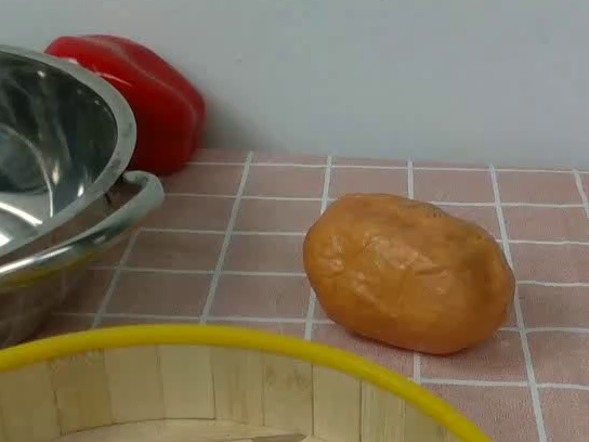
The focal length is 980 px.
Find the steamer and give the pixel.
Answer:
(72, 403)

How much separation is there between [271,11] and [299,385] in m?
0.282

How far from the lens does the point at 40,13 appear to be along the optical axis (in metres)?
0.568

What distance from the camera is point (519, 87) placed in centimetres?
56.0

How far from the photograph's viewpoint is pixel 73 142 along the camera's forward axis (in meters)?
0.476

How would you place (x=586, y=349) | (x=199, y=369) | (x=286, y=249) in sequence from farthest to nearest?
(x=286, y=249) > (x=586, y=349) > (x=199, y=369)

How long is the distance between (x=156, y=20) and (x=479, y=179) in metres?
0.204

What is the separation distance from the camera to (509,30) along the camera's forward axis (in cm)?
54.3

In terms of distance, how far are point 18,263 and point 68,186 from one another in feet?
0.471

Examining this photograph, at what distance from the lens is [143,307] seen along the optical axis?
0.444 meters

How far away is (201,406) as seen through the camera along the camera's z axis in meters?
0.342

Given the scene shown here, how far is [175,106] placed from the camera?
0.538 meters

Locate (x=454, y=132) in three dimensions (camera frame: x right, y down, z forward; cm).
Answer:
(9.4, -5.2, 58.1)

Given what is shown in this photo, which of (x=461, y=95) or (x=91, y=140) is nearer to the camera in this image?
(x=91, y=140)

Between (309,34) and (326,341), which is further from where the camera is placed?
(309,34)

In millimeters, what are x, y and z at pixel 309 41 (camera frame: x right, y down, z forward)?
(8, -101, 560)

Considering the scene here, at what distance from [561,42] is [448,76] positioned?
6.4 centimetres

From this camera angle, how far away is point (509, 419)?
1.222 feet
